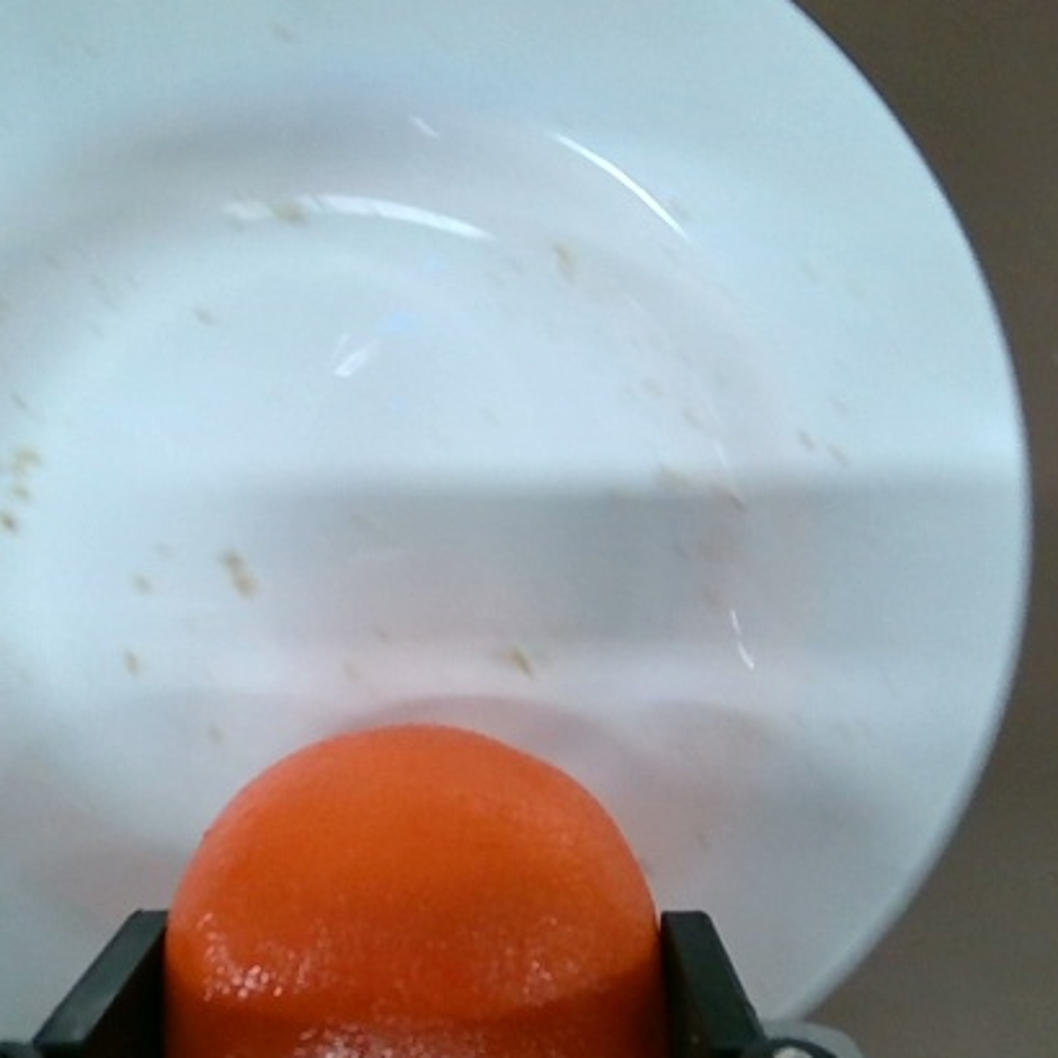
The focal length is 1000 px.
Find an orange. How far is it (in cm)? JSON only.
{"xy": [414, 984], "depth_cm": 12.5}
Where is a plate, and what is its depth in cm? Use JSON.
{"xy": [202, 359], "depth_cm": 16.9}
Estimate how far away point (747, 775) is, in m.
0.18
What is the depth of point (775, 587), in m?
0.17
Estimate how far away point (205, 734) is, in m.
0.20
